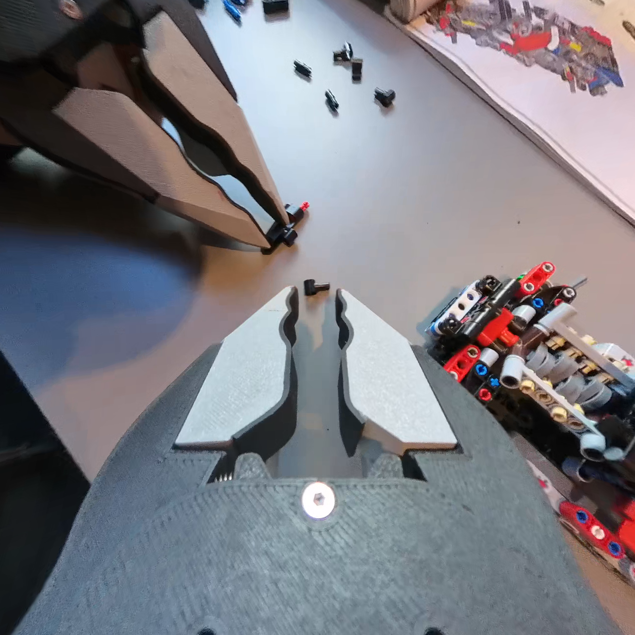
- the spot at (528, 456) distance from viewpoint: 5.2 in
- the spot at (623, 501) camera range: 4.5 in
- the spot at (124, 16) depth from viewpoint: 4.2 in
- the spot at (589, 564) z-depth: 5.1 in
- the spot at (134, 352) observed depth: 6.2 in
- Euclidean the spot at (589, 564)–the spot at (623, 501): 1.8 in
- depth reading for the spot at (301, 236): 7.0 in
